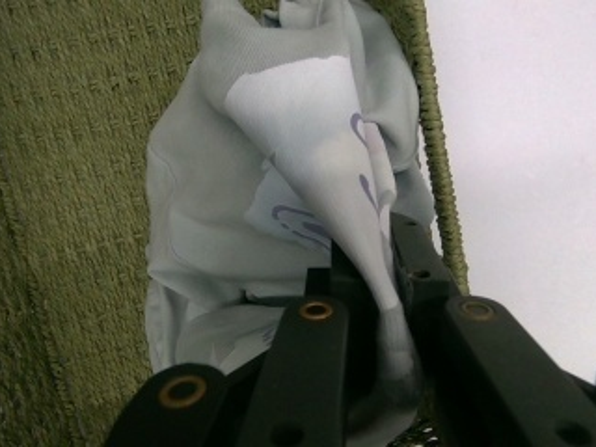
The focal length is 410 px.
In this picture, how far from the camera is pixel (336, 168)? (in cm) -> 8.8 cm.
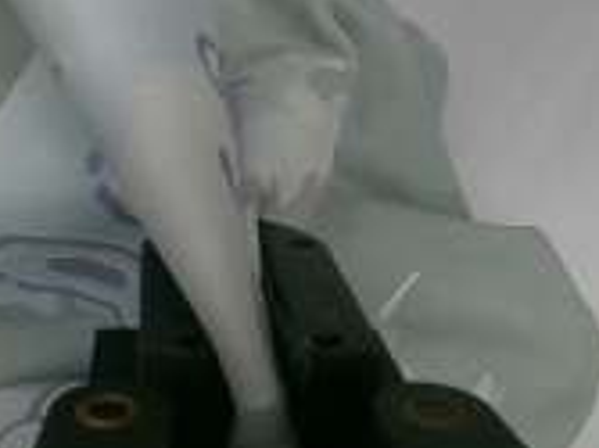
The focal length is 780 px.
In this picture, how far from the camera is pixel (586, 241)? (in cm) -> 25.9 cm.
